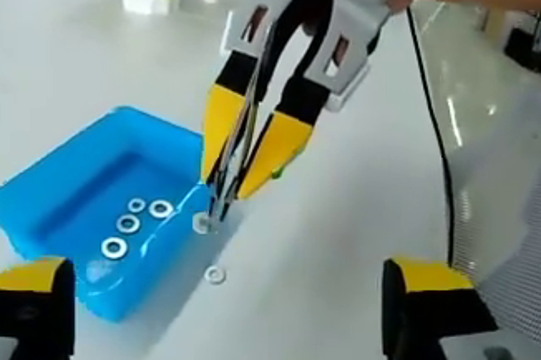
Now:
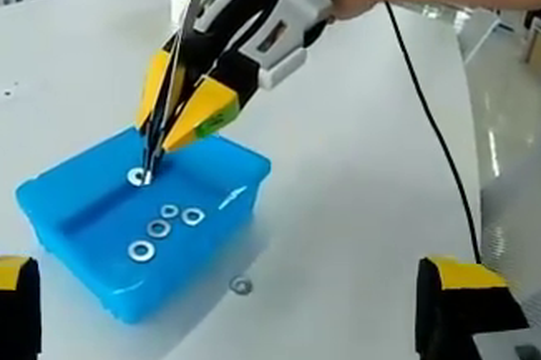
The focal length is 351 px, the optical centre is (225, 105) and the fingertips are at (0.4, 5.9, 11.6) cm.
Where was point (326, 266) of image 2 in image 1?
[297, 251]
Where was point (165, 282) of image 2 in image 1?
[142, 278]
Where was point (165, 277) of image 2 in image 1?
[141, 273]
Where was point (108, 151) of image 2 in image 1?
[72, 150]
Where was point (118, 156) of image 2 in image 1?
[82, 154]
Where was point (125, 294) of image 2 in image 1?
[105, 293]
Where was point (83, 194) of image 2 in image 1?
[52, 197]
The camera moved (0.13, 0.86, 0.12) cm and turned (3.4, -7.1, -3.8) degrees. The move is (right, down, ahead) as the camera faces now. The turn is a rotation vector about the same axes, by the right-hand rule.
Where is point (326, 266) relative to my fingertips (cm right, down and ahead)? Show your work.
Match in image 1: (297, 251)
Lens distortion: too large to triangulate
Estimated depth ≈ 24.7 cm
Right of the camera ≈ 7.9 cm
Down from the camera ≈ 12.6 cm
From the fingertips = (right, down, depth) − fingertips = (7.9, 12.6, 24.7) − (0.4, 5.9, 11.6) = (7.5, 6.7, 13.1) cm
Would the fingertips close on that exact spot? no
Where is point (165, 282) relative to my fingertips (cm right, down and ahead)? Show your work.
Match in image 1: (142, 278)
Lens distortion: large, but it mostly cancels out here
Corrected for the turn = (142, 278) rotated by (-3.4, 7.1, 3.8) degrees = (173, 296)
Parallax in y = 296 − 282 = 14 px
Pixels from centre = 296 − 105 = 191 px
Depth = (focal length × move down − pixels from centre × move ahead) ÷ parallax = (351 × 0.86 − 191 × 0.12) ÷ 14 = (301.86 − 22.92) ÷ 14 = 278.94 ÷ 14 = 19.9 cm
Right of the camera ≈ -3.8 cm
Down from the camera ≈ 11.2 cm
From the fingertips = (right, down, depth) − fingertips = (-3.8, 11.2, 19.9) − (0.4, 5.9, 11.6) = (-4.2, 5.3, 8.3) cm
Would the fingertips close on that exact spot? no
